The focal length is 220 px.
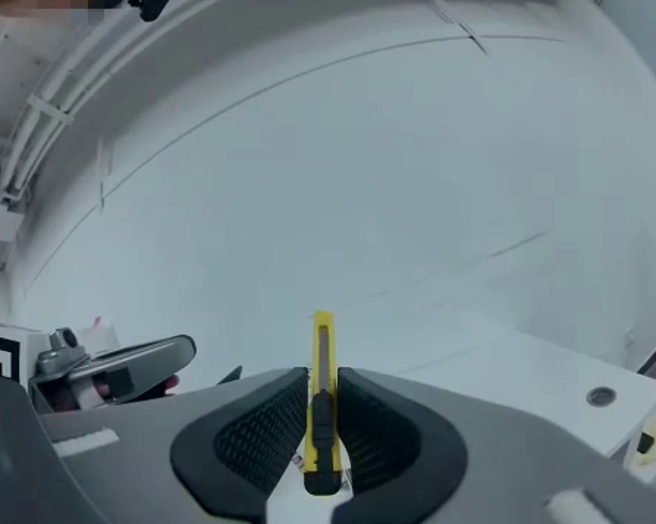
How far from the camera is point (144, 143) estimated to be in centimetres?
102.2

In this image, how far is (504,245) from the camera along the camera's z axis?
2.273ft

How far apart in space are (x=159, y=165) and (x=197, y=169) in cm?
31.6

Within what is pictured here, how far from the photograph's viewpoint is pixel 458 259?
0.72 m

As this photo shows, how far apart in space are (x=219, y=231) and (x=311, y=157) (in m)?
0.50

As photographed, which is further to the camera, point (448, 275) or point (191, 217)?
point (191, 217)

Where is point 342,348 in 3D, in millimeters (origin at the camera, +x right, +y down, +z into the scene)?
(55, 321, 790)

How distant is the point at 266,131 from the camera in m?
0.87

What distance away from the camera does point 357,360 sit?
0.78 meters

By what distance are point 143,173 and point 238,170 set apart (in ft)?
2.30

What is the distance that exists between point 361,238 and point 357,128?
44.6 centimetres

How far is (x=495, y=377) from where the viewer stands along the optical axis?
490 mm

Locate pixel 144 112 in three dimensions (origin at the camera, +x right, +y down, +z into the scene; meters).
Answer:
(-1.214, -1.001, 1.048)

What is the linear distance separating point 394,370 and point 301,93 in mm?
1210

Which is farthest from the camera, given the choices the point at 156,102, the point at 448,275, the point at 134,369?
the point at 156,102

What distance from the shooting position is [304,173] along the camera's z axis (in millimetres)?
832

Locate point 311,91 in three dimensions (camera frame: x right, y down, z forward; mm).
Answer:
(-68, -752, 839)

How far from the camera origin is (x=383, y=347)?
0.76 meters

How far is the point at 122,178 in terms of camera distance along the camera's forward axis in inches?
41.31

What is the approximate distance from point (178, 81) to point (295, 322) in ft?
5.27

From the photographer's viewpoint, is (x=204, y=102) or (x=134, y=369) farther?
(x=204, y=102)

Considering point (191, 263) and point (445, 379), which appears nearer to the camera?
point (445, 379)

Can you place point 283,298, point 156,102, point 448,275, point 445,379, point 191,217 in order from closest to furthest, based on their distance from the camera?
point 445,379, point 448,275, point 283,298, point 191,217, point 156,102
